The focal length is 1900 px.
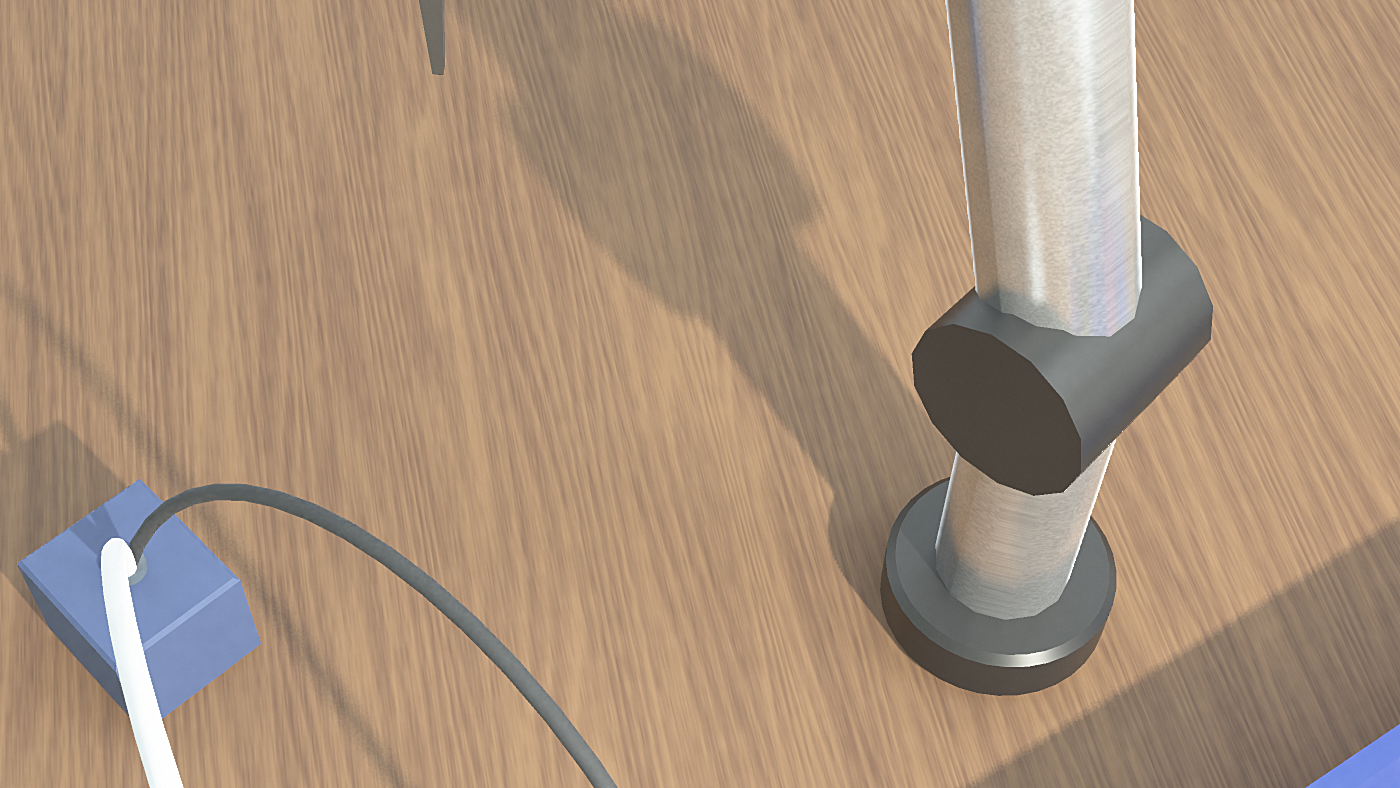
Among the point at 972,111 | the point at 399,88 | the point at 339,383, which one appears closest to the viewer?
the point at 972,111

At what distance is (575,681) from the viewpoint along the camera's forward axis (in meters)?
0.878

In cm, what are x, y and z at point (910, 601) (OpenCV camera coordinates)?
(9.6, 9.4, 86.6)

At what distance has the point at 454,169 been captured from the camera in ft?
3.511

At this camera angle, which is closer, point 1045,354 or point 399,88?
point 1045,354

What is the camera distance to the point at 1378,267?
3.414 feet

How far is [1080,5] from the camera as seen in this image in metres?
0.616

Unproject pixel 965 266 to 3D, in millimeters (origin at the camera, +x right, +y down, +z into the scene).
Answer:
(144, -69, 1035)

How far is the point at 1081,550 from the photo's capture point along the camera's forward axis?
0.885 metres

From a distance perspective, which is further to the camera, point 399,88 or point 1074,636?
point 399,88

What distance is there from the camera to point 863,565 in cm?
91.9

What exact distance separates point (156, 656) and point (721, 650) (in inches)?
10.00

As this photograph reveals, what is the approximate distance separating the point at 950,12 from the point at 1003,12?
27 mm

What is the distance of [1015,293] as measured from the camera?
703 millimetres

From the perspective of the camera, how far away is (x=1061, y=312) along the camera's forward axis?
70.1cm

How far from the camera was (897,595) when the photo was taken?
0.872m

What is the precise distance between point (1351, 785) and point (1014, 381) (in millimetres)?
228

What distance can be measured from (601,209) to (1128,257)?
1.370 ft

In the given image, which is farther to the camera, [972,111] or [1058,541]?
[1058,541]

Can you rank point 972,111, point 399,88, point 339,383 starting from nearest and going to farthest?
point 972,111
point 339,383
point 399,88

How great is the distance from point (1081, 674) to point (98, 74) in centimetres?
65.5

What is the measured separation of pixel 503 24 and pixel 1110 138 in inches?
22.32

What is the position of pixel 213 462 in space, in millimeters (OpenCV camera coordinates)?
(-242, 34, 947)
